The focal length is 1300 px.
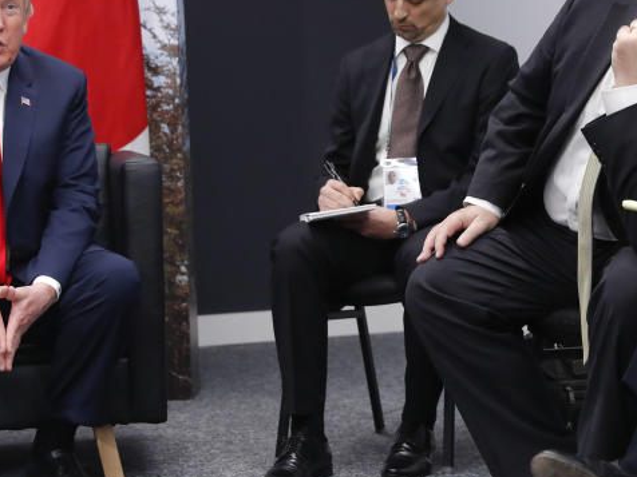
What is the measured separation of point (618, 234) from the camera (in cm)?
249

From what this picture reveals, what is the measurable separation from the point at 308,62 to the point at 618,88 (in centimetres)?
327

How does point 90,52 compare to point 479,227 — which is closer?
point 479,227

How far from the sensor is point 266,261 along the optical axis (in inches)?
209

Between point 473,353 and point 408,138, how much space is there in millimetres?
859

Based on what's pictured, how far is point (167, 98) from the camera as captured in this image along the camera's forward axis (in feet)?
13.9

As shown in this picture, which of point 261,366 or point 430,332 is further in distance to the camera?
point 261,366

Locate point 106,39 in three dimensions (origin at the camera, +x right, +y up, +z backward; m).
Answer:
(-0.66, 0.62, -4.10)

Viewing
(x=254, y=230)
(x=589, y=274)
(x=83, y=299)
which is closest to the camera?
(x=589, y=274)

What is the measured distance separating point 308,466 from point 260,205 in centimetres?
243

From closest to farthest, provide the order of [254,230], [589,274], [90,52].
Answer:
1. [589,274]
2. [90,52]
3. [254,230]

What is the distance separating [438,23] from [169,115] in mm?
1188

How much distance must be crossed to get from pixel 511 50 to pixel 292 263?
82cm

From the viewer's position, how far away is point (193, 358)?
4.27 metres

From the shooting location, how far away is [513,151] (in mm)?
2705

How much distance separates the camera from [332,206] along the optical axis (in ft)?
10.5

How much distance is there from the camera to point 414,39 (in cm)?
336

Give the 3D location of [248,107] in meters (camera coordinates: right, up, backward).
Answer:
(-0.28, 0.53, -5.26)

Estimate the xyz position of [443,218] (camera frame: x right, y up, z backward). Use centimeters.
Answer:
(31, 5, -316)

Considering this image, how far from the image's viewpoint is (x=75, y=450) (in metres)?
3.23

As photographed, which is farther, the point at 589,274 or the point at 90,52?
the point at 90,52

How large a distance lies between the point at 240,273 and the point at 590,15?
9.55 ft

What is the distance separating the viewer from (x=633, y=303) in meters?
2.05
